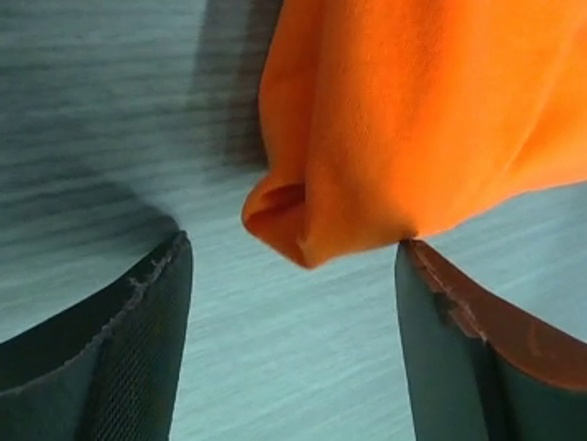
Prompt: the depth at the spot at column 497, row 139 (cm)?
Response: approx. 15.1 centimeters

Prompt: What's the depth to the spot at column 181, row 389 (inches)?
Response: approx. 7.2 inches

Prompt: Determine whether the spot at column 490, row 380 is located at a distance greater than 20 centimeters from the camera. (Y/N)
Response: N

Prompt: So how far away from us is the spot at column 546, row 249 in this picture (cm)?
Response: approx. 28.9 centimeters

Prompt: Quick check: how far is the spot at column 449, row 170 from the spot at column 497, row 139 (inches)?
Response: approx. 0.8 inches

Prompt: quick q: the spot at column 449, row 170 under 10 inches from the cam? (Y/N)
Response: Y

